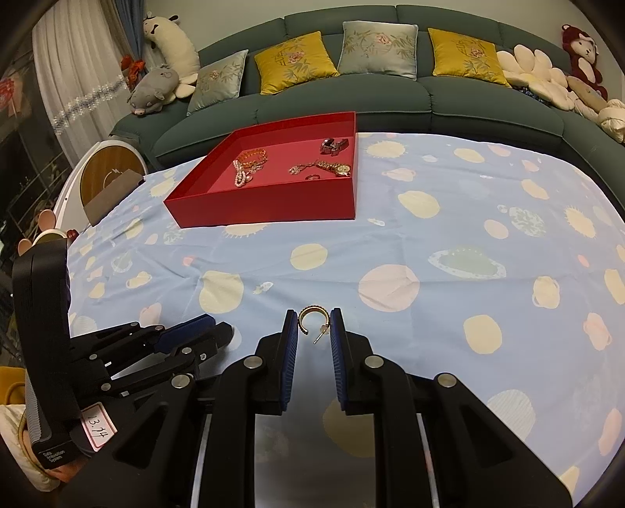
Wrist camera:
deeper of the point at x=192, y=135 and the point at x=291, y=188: the point at x=192, y=135
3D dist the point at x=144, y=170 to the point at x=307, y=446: 149.9 centimetres
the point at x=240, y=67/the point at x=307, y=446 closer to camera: the point at x=307, y=446
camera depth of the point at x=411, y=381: 7.1 centimetres
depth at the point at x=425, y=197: 24.3 centimetres
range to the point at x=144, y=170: 108.5 centimetres
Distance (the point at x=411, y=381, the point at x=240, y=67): 160.0 centimetres
